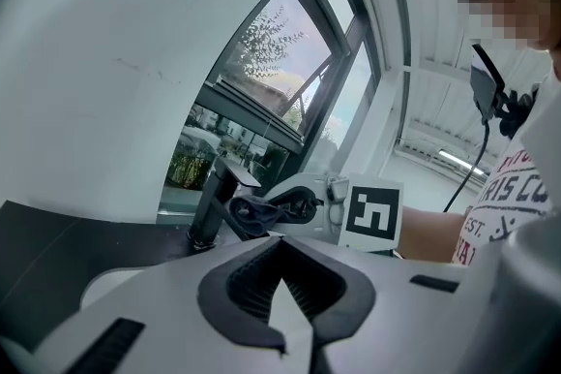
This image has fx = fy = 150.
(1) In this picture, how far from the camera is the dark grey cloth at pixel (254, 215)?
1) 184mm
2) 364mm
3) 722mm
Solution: 1) 184mm
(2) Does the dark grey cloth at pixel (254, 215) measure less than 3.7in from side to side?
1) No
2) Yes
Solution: 2) Yes
